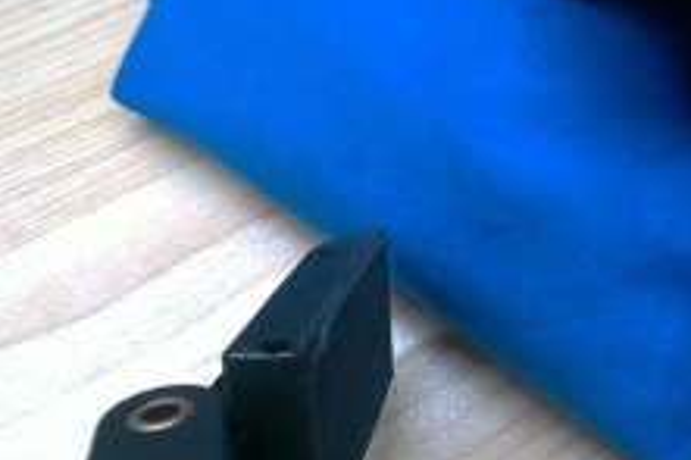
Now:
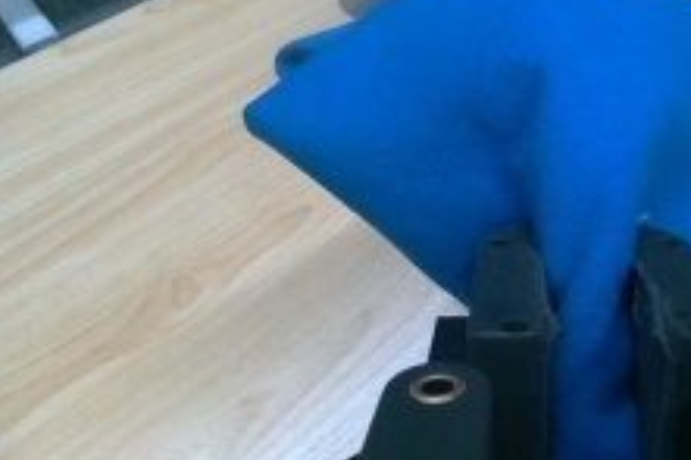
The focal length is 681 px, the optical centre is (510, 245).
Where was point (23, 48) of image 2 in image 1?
out of view
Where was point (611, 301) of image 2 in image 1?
moved
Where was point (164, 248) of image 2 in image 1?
out of view
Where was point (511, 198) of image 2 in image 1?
moved
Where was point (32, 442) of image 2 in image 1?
out of view
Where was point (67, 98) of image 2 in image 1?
out of view
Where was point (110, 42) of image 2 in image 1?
out of view
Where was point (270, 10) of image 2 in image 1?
out of view
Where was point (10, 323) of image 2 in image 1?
out of view
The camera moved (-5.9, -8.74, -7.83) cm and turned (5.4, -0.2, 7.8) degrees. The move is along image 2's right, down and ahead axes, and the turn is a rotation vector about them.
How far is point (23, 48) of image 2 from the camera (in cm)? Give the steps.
Same point in image 1: out of view, so can't triangulate
Estimated depth ≈ 123.8 cm
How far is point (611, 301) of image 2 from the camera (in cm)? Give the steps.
Same point in image 1: it moved, so can't triangulate
Estimated depth ≈ 9.5 cm
